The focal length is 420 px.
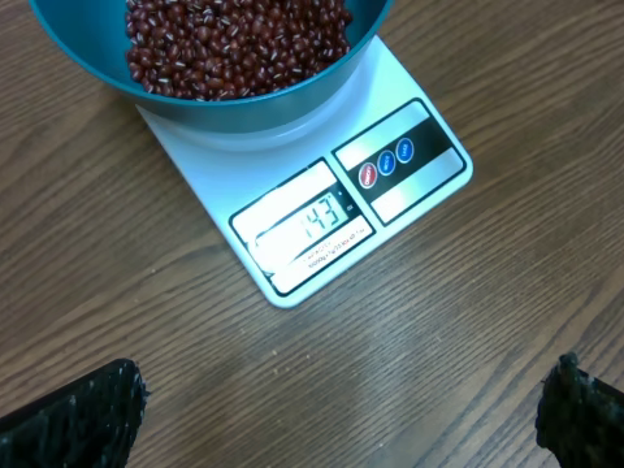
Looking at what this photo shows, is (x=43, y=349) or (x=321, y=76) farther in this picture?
(x=43, y=349)

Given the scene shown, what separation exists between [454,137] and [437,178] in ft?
0.100

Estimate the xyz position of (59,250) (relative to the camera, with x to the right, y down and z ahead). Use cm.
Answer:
(-15.0, 1.0, 26.4)

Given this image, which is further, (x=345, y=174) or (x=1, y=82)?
(x=1, y=82)

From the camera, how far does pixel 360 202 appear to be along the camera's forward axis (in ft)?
0.823

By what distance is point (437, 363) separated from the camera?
0.245m

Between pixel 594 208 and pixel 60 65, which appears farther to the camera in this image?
pixel 60 65

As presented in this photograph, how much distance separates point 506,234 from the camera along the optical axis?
0.262 meters

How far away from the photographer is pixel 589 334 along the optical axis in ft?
0.808

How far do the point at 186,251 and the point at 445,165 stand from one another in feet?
0.547

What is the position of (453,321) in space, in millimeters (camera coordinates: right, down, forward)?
(86, 53, 250)

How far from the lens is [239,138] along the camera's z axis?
0.762 ft

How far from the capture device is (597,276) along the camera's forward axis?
0.834 feet

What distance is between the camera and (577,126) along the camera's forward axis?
0.912ft

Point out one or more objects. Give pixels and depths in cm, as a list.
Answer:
- white scale [433, 182]: 25.4 cm

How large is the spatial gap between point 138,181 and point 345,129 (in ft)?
0.436

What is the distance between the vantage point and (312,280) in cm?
24.2

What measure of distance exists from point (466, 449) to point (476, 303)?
0.275ft
